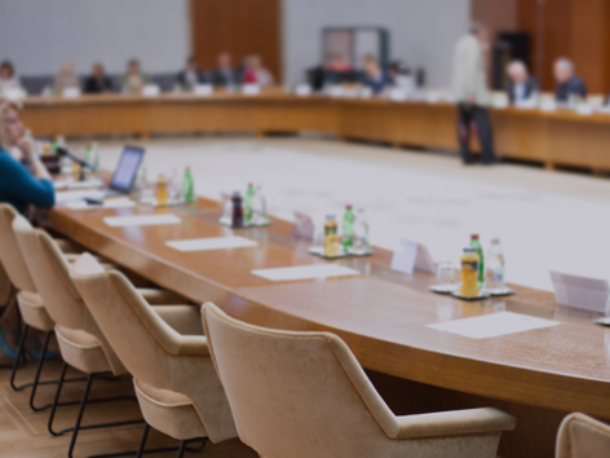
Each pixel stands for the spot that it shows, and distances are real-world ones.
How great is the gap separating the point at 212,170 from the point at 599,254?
5867mm

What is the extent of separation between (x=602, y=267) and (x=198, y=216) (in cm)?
276

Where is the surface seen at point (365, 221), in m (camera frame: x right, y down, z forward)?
(0.23, -0.03, 3.74)

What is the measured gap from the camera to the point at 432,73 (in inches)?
746

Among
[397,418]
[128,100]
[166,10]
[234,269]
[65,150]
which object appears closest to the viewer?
[397,418]

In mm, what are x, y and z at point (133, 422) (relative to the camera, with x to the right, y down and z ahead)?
(-641, 725, 3768)

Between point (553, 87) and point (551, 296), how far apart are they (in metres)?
14.9

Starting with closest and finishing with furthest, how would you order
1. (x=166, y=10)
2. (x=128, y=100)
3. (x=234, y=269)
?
(x=234, y=269)
(x=128, y=100)
(x=166, y=10)

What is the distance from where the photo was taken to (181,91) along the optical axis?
15766 millimetres

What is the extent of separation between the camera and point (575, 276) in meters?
2.84

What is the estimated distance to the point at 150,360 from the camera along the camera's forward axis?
2757 mm

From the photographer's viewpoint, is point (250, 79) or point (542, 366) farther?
point (250, 79)

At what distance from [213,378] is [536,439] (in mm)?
901

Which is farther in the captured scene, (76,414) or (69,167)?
(69,167)

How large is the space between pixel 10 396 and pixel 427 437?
2.42m

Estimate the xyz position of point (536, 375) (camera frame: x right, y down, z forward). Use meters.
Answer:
(0.52, 0.33, 2.22)

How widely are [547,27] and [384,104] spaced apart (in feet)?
16.6

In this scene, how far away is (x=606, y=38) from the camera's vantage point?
52.8 ft

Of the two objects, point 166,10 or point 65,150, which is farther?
point 166,10

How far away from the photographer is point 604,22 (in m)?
16.0

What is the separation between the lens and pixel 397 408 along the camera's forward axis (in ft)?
10.0

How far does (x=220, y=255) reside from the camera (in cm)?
365

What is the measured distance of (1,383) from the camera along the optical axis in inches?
170
